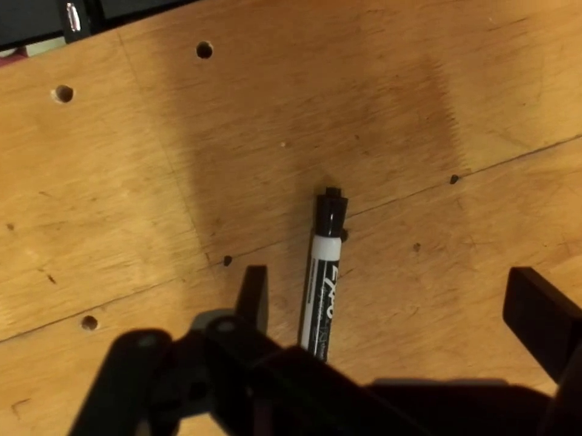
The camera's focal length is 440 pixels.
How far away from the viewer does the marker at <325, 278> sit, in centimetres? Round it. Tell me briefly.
The depth of the marker at <325, 278> is 26 centimetres.

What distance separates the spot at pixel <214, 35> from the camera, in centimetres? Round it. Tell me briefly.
The estimated depth of the spot at pixel <214, 35> from the camera is 25 centimetres.

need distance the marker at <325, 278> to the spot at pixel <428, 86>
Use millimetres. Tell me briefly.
The straight-line distance between the marker at <325, 278> and the spot at pixel <428, 86> is 129 millimetres.

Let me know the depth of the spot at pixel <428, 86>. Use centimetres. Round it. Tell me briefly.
The distance from the camera to the spot at pixel <428, 86> is 26 centimetres.

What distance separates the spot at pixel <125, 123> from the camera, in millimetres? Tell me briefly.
From where the picture was taken, the spot at pixel <125, 123> is about 254 millimetres away.

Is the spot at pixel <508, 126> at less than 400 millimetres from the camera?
yes

